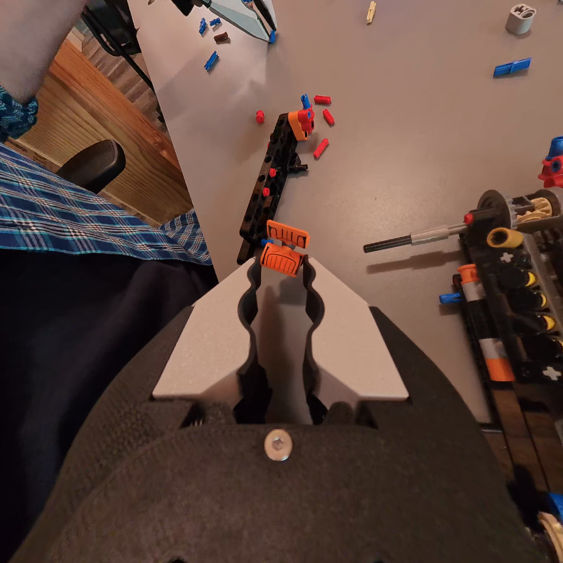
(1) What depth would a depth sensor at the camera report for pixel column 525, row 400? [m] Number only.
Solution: 0.097
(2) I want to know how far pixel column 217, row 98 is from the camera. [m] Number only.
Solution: 0.270
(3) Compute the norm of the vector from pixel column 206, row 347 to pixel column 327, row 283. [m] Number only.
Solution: 0.059
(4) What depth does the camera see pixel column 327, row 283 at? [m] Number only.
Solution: 0.107
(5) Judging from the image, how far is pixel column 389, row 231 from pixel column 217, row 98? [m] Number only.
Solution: 0.258
